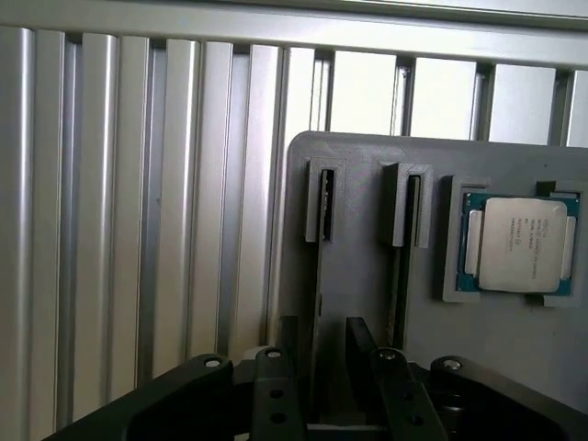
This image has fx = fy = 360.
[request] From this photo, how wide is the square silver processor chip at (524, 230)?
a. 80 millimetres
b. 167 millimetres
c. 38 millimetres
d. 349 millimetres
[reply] c. 38 millimetres
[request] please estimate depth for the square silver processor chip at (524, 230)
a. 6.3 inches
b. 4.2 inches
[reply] a. 6.3 inches
